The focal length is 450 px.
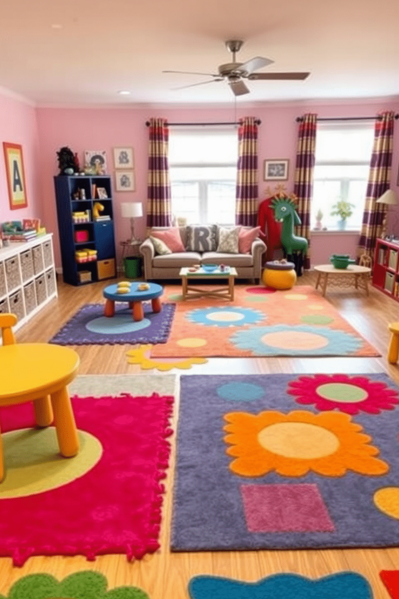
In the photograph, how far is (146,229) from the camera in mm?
7239

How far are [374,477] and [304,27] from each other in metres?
3.21

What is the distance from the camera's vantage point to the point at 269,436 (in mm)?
2648

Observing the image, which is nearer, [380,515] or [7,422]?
[380,515]

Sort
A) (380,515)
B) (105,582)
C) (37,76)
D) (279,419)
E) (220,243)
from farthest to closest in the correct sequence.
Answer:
1. (220,243)
2. (37,76)
3. (279,419)
4. (380,515)
5. (105,582)

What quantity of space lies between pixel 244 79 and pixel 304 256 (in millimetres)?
3376

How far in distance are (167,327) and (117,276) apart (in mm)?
2791

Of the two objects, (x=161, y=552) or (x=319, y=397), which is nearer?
(x=161, y=552)

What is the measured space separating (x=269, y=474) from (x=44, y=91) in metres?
5.45

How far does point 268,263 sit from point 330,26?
3.19 metres

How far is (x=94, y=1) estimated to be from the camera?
2.83 metres

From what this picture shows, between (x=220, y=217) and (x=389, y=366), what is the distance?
14.1 ft

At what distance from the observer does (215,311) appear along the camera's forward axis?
5.15m

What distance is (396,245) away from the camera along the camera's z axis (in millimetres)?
5800

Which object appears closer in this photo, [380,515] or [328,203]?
[380,515]

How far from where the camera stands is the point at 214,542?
6.28ft

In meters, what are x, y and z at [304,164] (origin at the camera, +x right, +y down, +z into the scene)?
(1.61, -2.07, 6.81)

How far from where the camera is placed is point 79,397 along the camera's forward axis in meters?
3.15

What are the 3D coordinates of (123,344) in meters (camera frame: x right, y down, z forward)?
(-0.71, 0.42, 4.18)

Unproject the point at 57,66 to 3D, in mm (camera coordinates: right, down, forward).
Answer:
(-1411, -2319, 4414)

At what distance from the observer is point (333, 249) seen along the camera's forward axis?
7.28 m

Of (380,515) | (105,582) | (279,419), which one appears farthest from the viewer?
(279,419)

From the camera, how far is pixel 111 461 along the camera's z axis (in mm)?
2438
